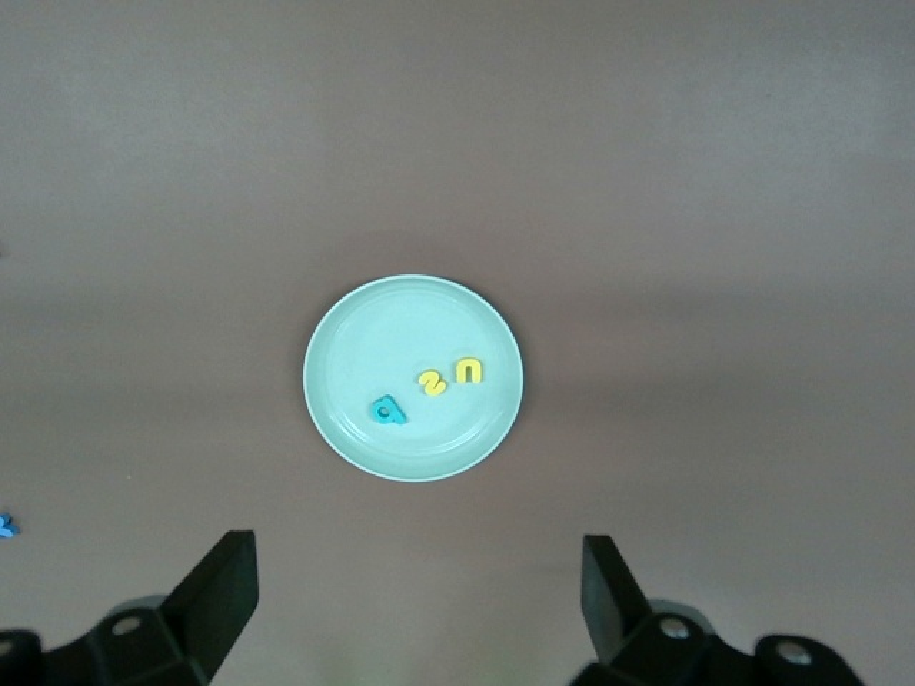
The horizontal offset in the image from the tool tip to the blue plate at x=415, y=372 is 2.8cm left.
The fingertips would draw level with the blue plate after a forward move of 35.5cm.
